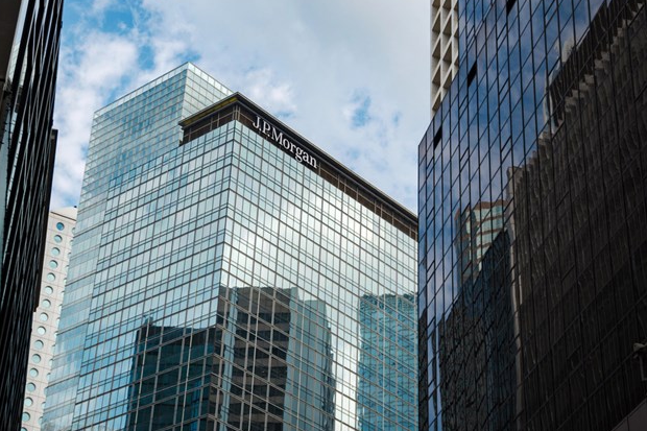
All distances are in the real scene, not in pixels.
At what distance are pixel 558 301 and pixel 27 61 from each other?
24.2 m

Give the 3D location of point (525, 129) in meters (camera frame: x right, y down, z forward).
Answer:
(10.20, -4.32, 55.46)

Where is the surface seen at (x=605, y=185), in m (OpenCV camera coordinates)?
(11.06, -1.19, 43.02)

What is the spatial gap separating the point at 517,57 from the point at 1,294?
29.8 meters

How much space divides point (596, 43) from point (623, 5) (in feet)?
10.6

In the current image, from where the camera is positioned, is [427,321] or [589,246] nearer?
[589,246]

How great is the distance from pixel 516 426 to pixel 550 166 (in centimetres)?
1213

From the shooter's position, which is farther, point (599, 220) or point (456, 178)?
point (456, 178)

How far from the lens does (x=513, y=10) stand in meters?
60.4

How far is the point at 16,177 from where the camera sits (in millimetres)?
40605

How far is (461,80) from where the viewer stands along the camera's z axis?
2783 inches

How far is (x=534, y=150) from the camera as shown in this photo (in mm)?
53617

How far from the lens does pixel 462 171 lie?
6768cm

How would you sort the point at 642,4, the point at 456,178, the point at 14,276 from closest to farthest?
the point at 642,4
the point at 14,276
the point at 456,178

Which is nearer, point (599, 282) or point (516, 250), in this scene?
point (599, 282)

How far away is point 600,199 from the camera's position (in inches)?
1709

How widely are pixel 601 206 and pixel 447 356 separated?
80.0 ft

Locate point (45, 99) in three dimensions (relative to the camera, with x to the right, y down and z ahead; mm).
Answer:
(-13682, -5699, 54047)

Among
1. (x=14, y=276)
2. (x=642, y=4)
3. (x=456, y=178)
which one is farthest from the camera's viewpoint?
(x=456, y=178)

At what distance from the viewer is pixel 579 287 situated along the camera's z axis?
44.6 meters

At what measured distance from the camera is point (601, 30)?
45.8m

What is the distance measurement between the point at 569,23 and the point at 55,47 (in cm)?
2630

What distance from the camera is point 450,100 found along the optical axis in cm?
7337
